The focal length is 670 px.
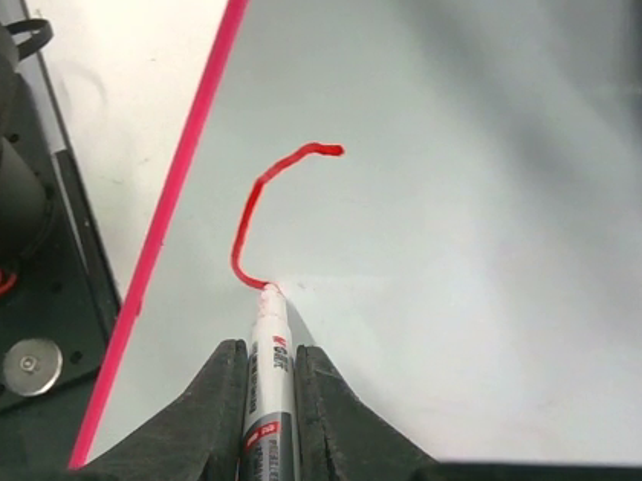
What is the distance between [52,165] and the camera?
0.357 metres

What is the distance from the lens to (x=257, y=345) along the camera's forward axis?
13.6cm

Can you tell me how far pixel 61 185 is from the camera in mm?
357

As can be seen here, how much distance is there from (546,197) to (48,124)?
31.2 centimetres

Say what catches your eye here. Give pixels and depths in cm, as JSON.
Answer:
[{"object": "grey marker", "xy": [269, 442], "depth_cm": 10.5}]

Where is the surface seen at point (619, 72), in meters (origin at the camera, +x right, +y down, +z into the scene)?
(0.063, -0.036, 0.146)

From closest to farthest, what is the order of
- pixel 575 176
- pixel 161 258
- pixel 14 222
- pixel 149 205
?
pixel 575 176, pixel 161 258, pixel 14 222, pixel 149 205

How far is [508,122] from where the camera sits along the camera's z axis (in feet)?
0.504

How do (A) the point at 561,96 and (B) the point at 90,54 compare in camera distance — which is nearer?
(A) the point at 561,96

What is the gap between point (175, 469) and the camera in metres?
0.076

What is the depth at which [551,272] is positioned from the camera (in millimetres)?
153

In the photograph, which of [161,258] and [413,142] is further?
[161,258]

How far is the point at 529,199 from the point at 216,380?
0.273ft

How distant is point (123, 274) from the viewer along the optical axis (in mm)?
333

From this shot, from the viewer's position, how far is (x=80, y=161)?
0.365 meters

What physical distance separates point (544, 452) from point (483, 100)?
8.3 centimetres

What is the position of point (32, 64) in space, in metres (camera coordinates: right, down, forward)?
(-0.174, -0.106, 0.397)

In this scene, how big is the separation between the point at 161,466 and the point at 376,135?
0.350 feet
